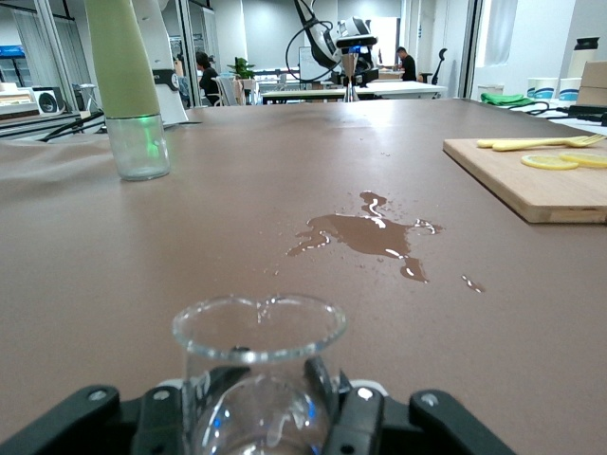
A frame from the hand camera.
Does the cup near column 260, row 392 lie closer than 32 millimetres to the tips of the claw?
No.
